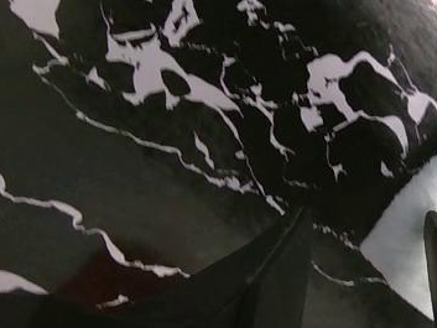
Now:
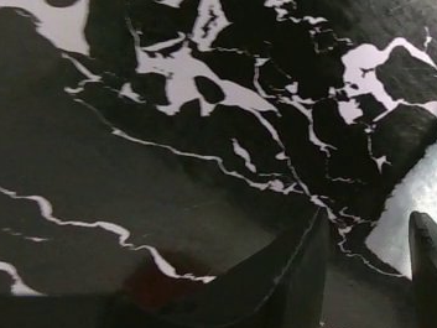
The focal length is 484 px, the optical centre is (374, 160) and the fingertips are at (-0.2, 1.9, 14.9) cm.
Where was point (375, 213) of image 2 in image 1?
[328, 219]
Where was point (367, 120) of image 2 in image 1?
[326, 128]
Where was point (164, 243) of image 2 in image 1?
[116, 229]
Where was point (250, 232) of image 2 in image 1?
[204, 225]
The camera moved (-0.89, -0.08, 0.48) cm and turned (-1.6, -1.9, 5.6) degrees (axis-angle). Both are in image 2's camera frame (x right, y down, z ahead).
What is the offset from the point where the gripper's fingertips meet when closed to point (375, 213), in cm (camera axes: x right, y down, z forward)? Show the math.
Same point in image 1: (328, 219)
Lens distortion: small
With the camera's turn undone = (328, 219) rotated by (1.6, 1.9, -5.6) degrees = (350, 209)
Parallax in x = 350 - 375 = -25 px
Pixels from centre = 350 - 374 = -24 px
Depth = (focal length * move right - pixels from centre * move ahead) / parallax = (484 * (-0.89) - (-24) * 0.48) / (-25) = (-430.76 - (-11.52)) / (-25) = -419.24 / (-25) = 16.8 cm
Right of the camera = (x - centre x) * depth / focal length = (375 - 374) * 16.8 / 484 = 0.0 cm
Down from the camera = (y - centre y) * depth / focal length = (213 - 160) * 16.8 / 484 = 1.8 cm
Offset = (right, down, depth) - fingertips = (0.0, 1.8, 16.8) - (-0.2, 1.9, 14.9) = (0.2, -0.1, 1.9) cm
Between the fingers? maybe
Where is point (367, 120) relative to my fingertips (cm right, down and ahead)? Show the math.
Same point in image 1: (326, 128)
Lens distortion: small
With the camera's turn undone = (326, 128) rotated by (1.6, 1.9, -5.6) degrees = (339, 119)
Parallax in x = 339 - 367 = -28 px
Pixels from centre = 339 - 374 = -35 px
Depth = (focal length * move right - pixels from centre * move ahead) / parallax = (484 * (-0.89) - (-35) * 0.48) / (-28) = (-430.76 - (-16.8)) / (-28) = -413.96 / (-28) = 14.8 cm
Right of the camera = (x - centre x) * depth / focal length = (367 - 374) * 14.8 / 484 = -0.2 cm
Down from the camera = (y - centre y) * depth / focal length = (120 - 160) * 14.8 / 484 = -1.2 cm
Offset = (right, down, depth) - fingertips = (-0.2, -1.2, 14.8) - (-0.2, 1.9, 14.9) = (0.0, -3.1, -0.1) cm
Between the fingers? no
